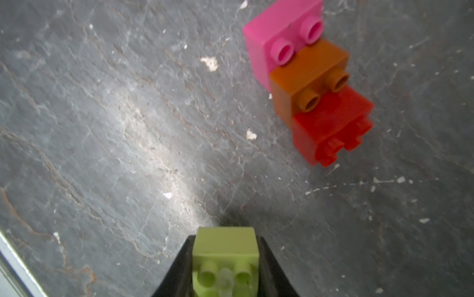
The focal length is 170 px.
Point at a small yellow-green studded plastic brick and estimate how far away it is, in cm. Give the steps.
Position in the image: (226, 256)
Edges: (192, 262), (258, 262)
Size in the image = 258 - 192 = 66 px
True size ≈ 3.1 cm
Distance = focal length * true size / size in the image = 170 * 3.1 / 66 = 8.0 cm
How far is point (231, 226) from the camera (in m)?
0.124
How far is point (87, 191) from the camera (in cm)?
12.1
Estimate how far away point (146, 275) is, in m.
0.130
